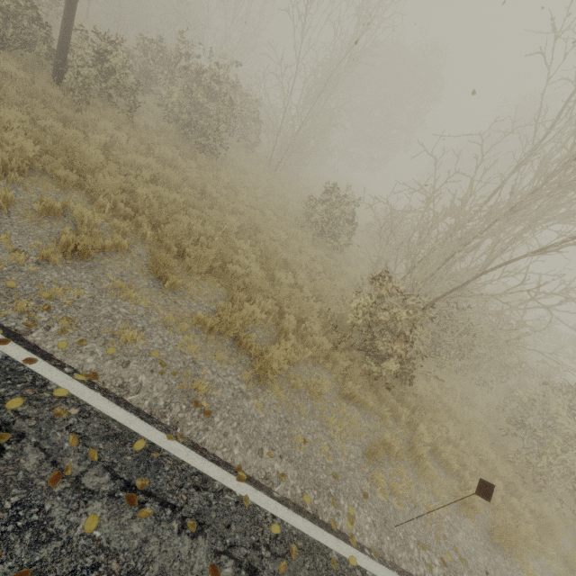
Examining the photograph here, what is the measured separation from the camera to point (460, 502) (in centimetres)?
628

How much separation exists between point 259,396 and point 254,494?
159cm

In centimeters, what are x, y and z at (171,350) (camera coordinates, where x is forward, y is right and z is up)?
(496, -201, -108)

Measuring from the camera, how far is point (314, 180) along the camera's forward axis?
23297 millimetres

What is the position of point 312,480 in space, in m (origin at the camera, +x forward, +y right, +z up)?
(4.71, 0.41, -3.15)

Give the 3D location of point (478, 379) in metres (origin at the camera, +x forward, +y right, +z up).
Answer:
(12.09, 7.99, -3.84)

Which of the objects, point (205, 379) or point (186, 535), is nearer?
point (186, 535)

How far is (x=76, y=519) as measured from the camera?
277cm

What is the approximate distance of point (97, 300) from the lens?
4.84 metres

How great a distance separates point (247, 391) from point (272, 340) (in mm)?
1625

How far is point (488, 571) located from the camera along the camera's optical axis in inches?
214

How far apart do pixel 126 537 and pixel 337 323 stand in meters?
6.48

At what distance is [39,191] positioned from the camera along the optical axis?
19.3ft

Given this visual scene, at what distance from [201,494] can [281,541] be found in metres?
1.21

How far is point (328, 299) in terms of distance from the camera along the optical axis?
972 centimetres

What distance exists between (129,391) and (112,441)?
29.8 inches

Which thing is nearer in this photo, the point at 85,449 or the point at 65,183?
the point at 85,449

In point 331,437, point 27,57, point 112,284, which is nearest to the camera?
point 112,284

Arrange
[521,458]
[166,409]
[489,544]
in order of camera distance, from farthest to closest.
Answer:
1. [521,458]
2. [489,544]
3. [166,409]

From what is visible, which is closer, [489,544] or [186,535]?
[186,535]

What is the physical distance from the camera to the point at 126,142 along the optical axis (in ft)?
32.1

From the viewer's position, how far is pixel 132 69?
41.2 ft

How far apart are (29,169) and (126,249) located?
285 cm
